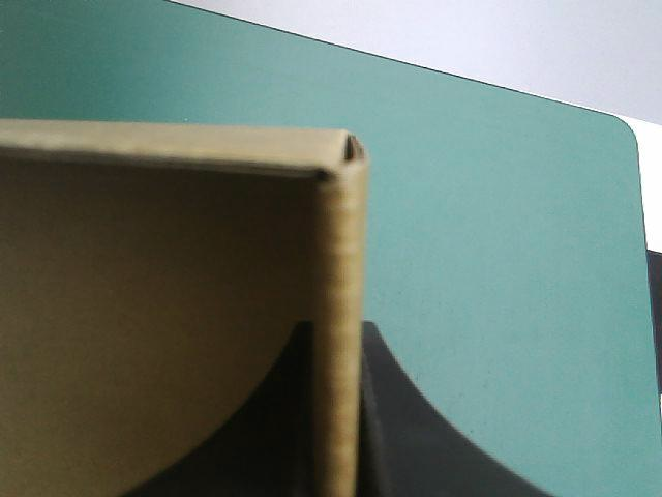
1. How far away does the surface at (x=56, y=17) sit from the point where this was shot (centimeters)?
It's about 49.1 cm away.
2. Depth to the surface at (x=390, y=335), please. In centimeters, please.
Looks like 44.1 cm.
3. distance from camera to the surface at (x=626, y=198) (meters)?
I'd say 0.542 m.
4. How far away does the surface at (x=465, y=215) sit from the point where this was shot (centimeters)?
49.7 cm from the camera.
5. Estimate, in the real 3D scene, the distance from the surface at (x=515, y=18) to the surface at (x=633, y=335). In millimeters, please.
~370 mm
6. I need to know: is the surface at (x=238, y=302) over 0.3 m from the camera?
No
